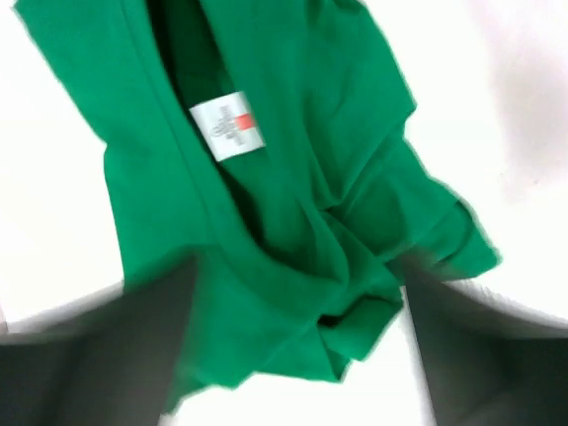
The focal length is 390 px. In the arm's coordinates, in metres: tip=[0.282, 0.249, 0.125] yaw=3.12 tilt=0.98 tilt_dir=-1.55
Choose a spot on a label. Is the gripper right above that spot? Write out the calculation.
Label: at (226, 126)
Spot straight below the gripper: (311, 249)
Error right in the picture ~ -0.039 m
Error up in the picture ~ 0.061 m
Picture right, in the arm's axes = (cos(yaw), sin(yaw)) = (cos(3.12), sin(3.12)) = (-1.000, 0.022)
Picture up, in the arm's axes = (-sin(yaw), cos(yaw)) = (-0.022, -1.000)
Move = error right * picture right + error up * picture up = -0.039 * (-1.000, 0.022) + 0.061 * (-0.022, -1.000) = (0.038, -0.062) m
New position = tip + move = (0.282, 0.249) + (0.038, -0.062) = (0.320, 0.187) m
Distance to move = sqrt(0.038**2 + (-0.062)**2) = 0.073 m
Lined up (within 0.02 m)? 0.073 >= 0.02, so no
